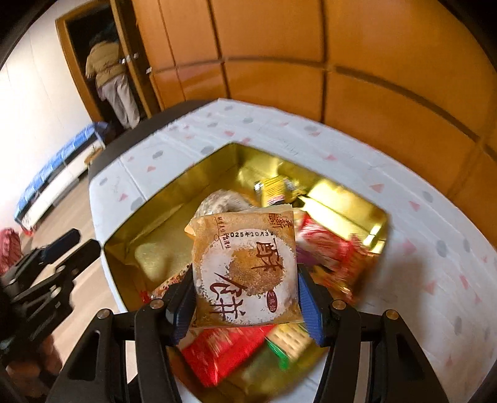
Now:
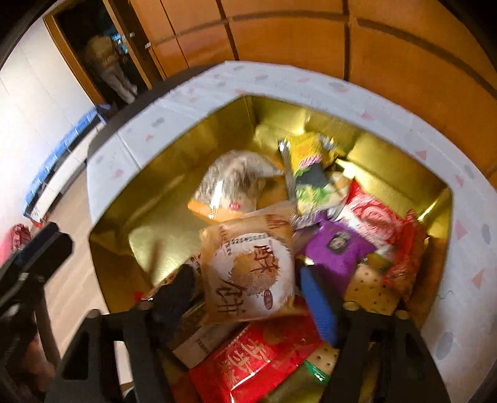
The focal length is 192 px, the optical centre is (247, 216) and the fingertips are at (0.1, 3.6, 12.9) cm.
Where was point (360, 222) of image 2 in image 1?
[310, 244]
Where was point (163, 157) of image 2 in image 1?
[166, 190]
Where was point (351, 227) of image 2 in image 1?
[301, 248]
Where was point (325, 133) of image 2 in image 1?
[292, 175]
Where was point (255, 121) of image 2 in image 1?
[238, 163]
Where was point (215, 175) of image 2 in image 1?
[206, 208]
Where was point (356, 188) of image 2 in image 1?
[308, 219]
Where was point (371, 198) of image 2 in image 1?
[319, 227]
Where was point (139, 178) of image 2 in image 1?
[146, 205]
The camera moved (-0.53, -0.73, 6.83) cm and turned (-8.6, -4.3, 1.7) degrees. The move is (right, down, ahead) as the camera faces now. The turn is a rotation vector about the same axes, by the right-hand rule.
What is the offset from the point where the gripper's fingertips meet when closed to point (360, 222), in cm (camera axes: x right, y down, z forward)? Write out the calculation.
In image 1: (310, 244)
Lens distortion: too large to triangulate
Estimated depth: about 13.7 cm
Right of the camera: about 9.3 cm
Down from the camera: about 0.5 cm
From the fingertips = (right, down, depth) - fingertips = (9.3, 0.5, 13.7) - (0.1, 3.6, 12.9) = (9.2, -3.1, 0.8) cm
Between the fingers? no
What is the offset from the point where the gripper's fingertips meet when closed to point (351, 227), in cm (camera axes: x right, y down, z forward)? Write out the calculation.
In image 1: (301, 248)
Lens distortion: too large to triangulate
Estimated depth: about 13.9 cm
Right of the camera: about 8.5 cm
Down from the camera: about 0.9 cm
From the fingertips = (right, down, depth) - fingertips = (8.5, 0.9, 13.9) - (0.1, 3.6, 12.9) = (8.4, -2.7, 1.0) cm
Between the fingers? no
